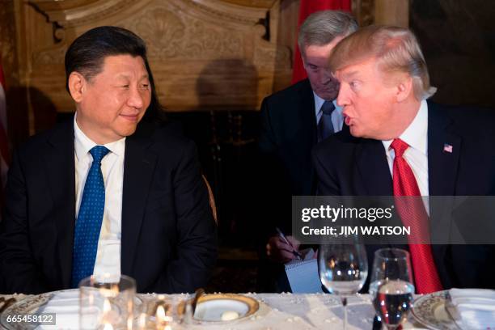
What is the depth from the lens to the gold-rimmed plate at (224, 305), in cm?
229.1
